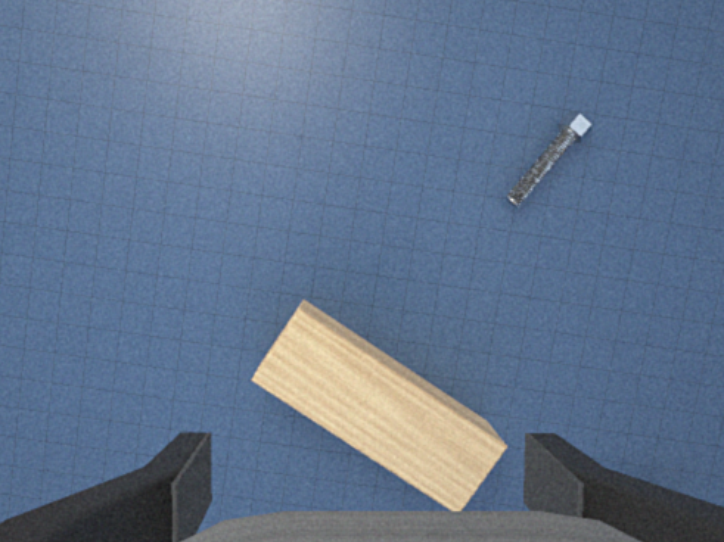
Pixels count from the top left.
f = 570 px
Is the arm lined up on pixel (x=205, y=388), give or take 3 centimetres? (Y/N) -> N
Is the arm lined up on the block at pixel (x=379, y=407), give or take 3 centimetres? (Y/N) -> Y
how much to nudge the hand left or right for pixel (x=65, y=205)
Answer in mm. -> Left 139 millimetres
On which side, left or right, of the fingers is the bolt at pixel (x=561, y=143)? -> Right
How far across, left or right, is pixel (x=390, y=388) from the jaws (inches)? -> Right 0.6 inches
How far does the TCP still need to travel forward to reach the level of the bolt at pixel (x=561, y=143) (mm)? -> 111 millimetres
